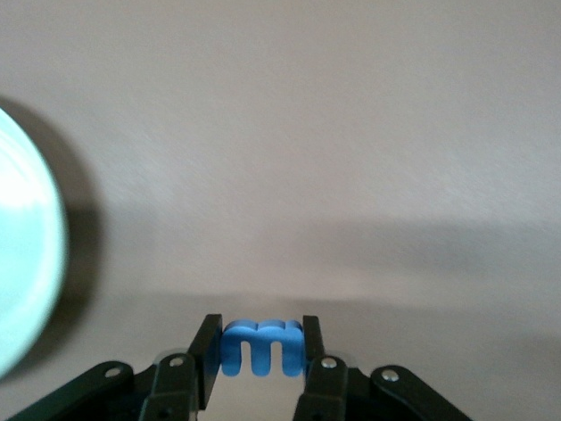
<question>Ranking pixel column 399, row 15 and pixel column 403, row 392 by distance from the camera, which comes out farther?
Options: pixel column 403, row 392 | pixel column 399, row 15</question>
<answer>pixel column 399, row 15</answer>
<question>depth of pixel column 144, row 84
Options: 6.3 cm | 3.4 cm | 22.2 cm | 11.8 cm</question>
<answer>22.2 cm</answer>
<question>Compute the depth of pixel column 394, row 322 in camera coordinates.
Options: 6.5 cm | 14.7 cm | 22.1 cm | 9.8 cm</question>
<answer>22.1 cm</answer>
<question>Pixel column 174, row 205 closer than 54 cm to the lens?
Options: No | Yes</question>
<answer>Yes</answer>
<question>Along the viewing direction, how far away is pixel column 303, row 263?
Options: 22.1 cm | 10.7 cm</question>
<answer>22.1 cm</answer>
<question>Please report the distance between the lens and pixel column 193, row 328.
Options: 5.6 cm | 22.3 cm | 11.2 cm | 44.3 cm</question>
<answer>22.3 cm</answer>
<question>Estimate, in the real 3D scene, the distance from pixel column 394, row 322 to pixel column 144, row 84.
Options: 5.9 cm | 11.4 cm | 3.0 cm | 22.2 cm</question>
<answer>22.2 cm</answer>
